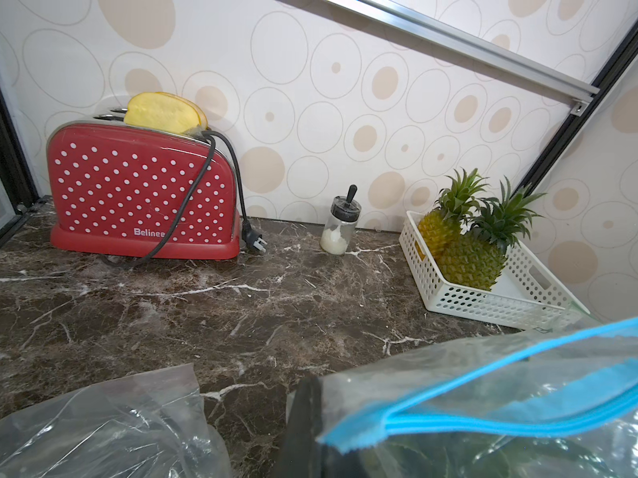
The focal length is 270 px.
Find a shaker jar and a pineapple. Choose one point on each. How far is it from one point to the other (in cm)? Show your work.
Shaker jar: at (345, 208), depth: about 54.9 cm
Pineapple: at (470, 263), depth: about 51.9 cm
Gap in the image plane: about 26.1 cm
Depth gap = 54.9 - 51.9 = 3.0 cm
Distance = sqrt(gap in the image plane^2 + depth gap^2) = sqrt(26.1^2 + 3.0^2) = 26.3 cm
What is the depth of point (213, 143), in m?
0.408
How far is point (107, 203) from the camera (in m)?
0.391
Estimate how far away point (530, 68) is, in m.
0.581
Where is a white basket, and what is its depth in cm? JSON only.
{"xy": [524, 289], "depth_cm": 67.7}
